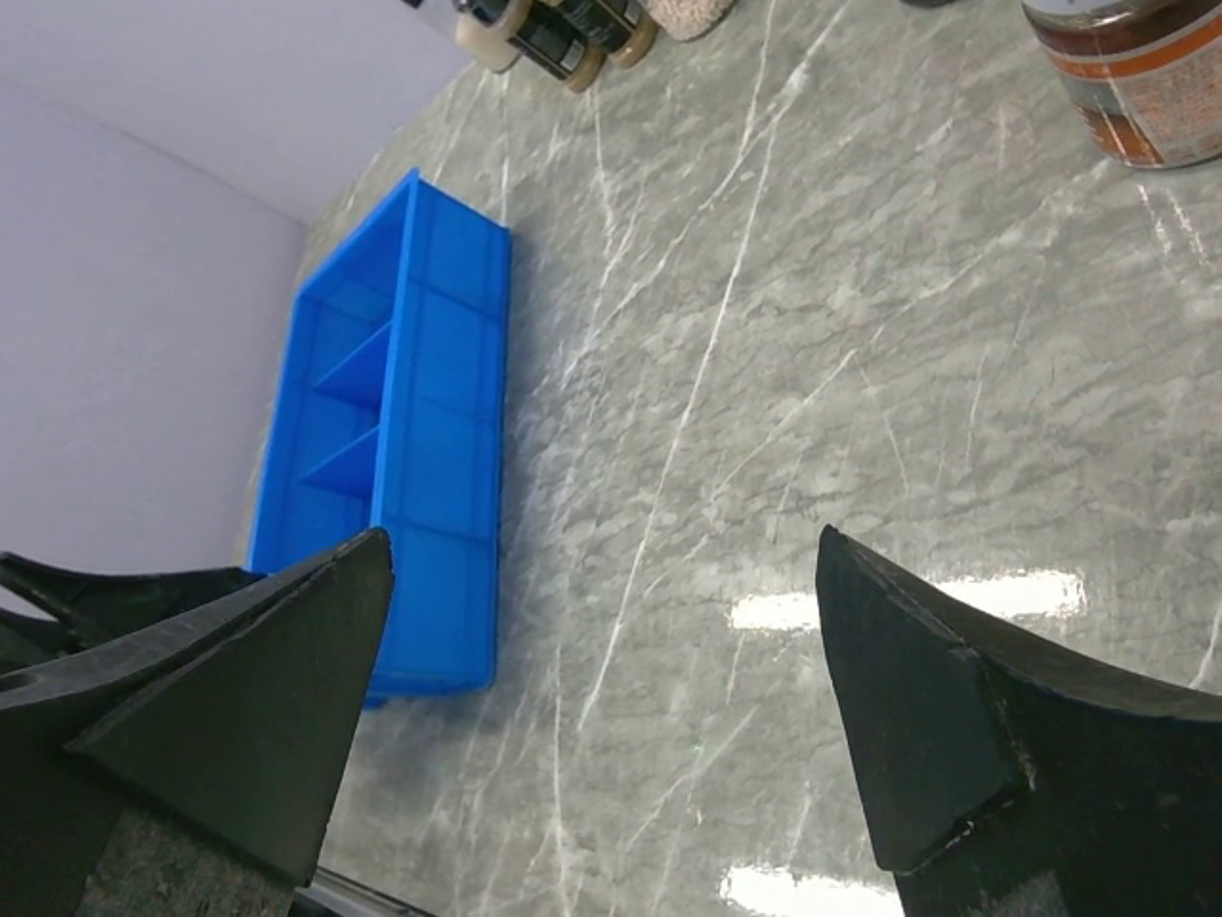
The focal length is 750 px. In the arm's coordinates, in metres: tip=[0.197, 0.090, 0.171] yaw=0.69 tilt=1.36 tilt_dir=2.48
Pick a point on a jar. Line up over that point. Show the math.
Jar: pixel (1138, 62)
Going straight down, the gripper lands at: (967, 639)
Gap right in the picture ≈ 0.099 m
Gap up in the picture ≈ 0.142 m
Picture right, in the arm's axes = (cos(yaw), sin(yaw)) = (cos(0.69), sin(0.69)) = (0.771, 0.637)
Picture up, in the arm's axes = (-sin(yaw), cos(yaw)) = (-0.637, 0.771)
Move = gap right · picture right + gap up · picture up = 0.099 · (0.771, 0.637) + 0.142 · (-0.637, 0.771) = (-0.014, 0.173) m
Goal = tip + move = (0.197, 0.090) + (-0.014, 0.173) = (0.183, 0.263) m
Distance to move = √((-0.014)² + 0.173²) = 0.174 m
Lined up already (within 0.02 m)? 0.174 ≥ 0.02, so no
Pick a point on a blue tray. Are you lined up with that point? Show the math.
Blue tray: pixel (384, 440)
Going straight down, the gripper lands at: (967, 639)
Gap right in the picture ≈ -0.264 m
Gap up in the picture ≈ 0.127 m
Picture right, in the arm's axes = (cos(yaw), sin(yaw)) = (cos(0.69), sin(0.69)) = (0.771, 0.637)
Picture up, in the arm's axes = (-sin(yaw), cos(yaw)) = (-0.637, 0.771)
Move = gap right · picture right + gap up · picture up = -0.264 · (0.771, 0.637) + 0.127 · (-0.637, 0.771) = (-0.284, -0.070) m
Goal = tip + move = (0.197, 0.090) + (-0.284, -0.070) = (-0.087, 0.020) m
Distance to move = √((-0.284)² + (-0.070)²) = 0.292 m
Lined up (within 0.02 m)? 0.292 ≥ 0.02, so no
